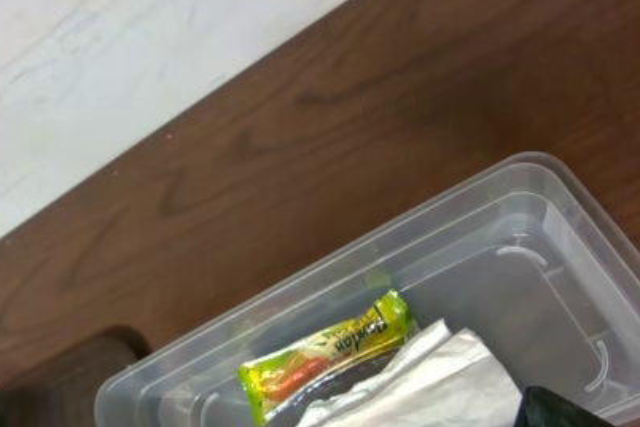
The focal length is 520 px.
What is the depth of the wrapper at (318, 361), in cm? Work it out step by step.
Real span ≈ 12.8 cm
Opposite edges: (249, 397), (409, 315)
Span in pixels = √((409 − 249)² + (397 − 315)²) = 180 px
Depth = focal length × real span ÷ span in pixels = 520 × 12.8 ÷ 180 = 37.0 cm
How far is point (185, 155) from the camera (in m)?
0.517
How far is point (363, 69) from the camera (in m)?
0.452
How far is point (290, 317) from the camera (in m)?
0.357
